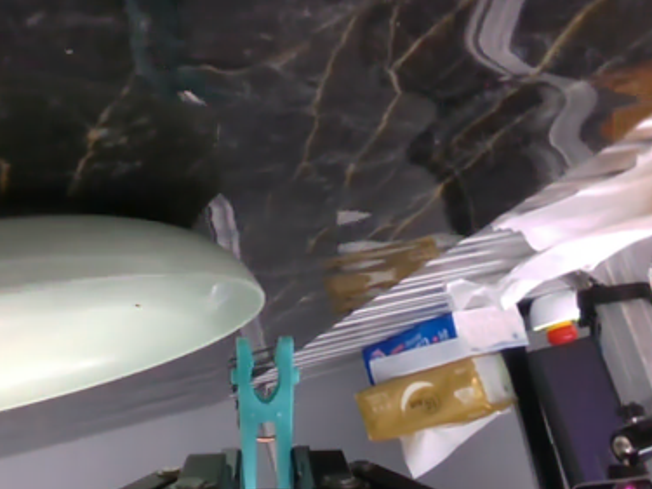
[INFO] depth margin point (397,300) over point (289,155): 34.6 cm
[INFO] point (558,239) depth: 47.4 cm
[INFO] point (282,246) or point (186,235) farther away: point (282,246)
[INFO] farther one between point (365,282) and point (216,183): point (365,282)
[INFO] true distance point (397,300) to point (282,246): 25.9 cm
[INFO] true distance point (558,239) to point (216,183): 28.8 cm
